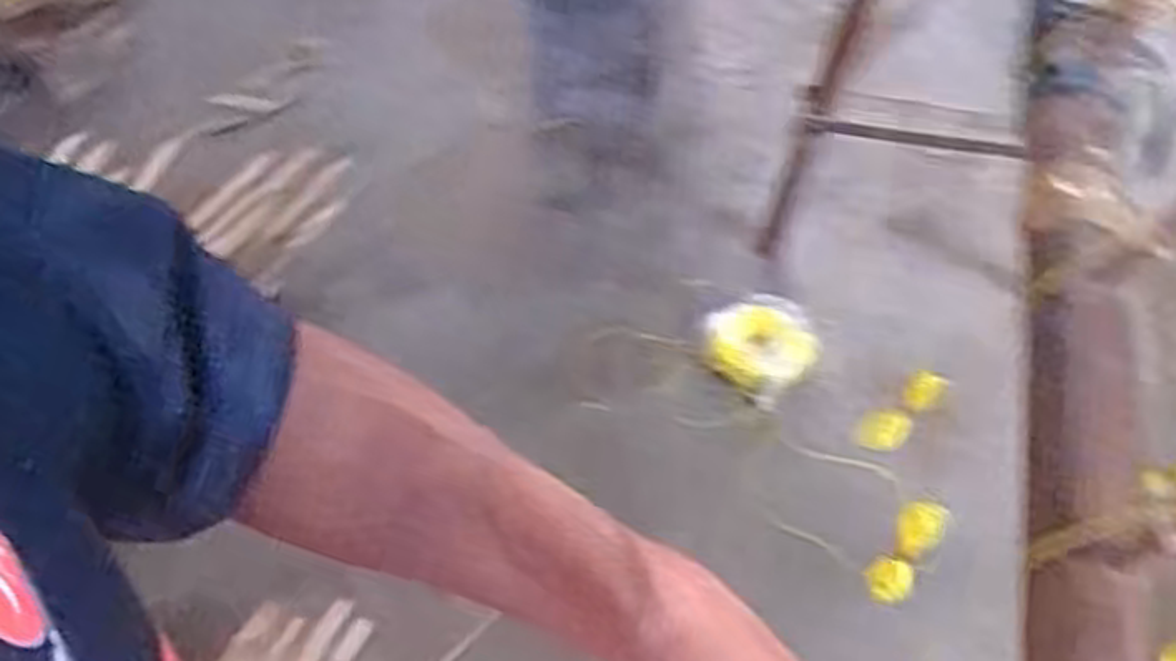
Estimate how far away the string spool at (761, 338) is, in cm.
161.7
